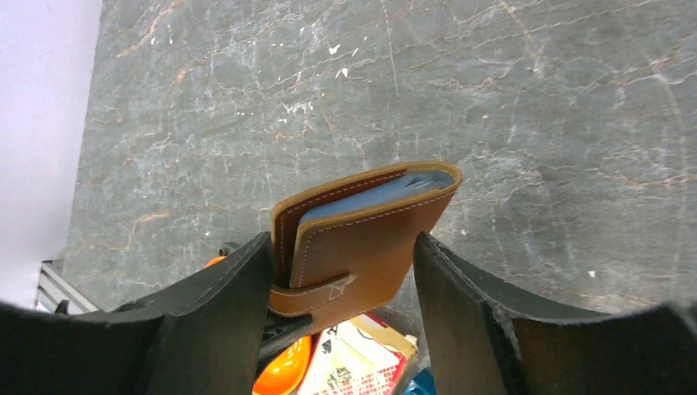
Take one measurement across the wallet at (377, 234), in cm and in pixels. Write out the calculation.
Real span ≈ 7.5 cm
Endpoints: (274, 276), (447, 206)
Apparent span = √((447 − 274)² + (276 − 206)²) = 187 px
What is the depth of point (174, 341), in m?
0.06
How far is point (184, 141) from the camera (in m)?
0.41
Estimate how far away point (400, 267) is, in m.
0.17
